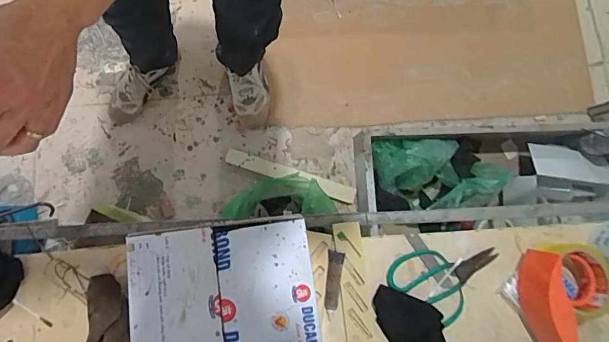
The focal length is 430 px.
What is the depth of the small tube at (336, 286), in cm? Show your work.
Edge pixels: (334, 249), (328, 315)
Real span ~ 9.9 cm
Span in the image = sqrt((334 - 328)**2 + (315 - 249)**2) = 66 px
Depth = focal length * real span / span in the image = 430 * 9.9 / 66 = 64.5 cm
